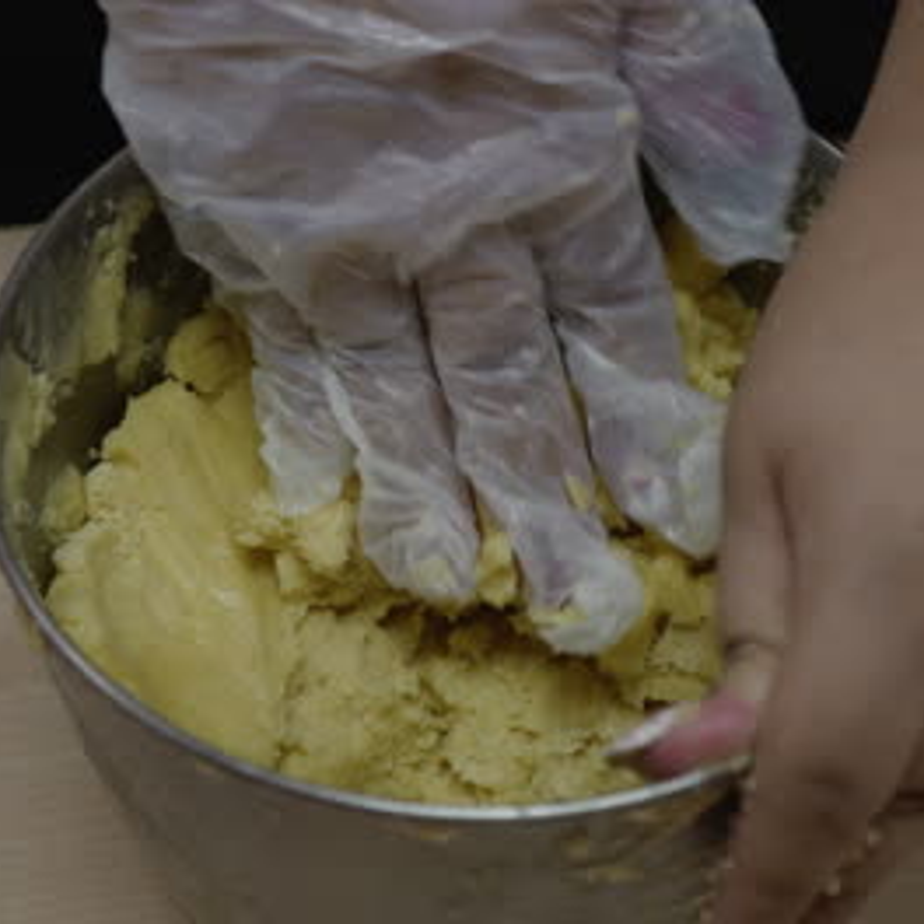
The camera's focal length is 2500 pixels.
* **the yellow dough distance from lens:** 48 cm
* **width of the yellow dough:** 12 cm
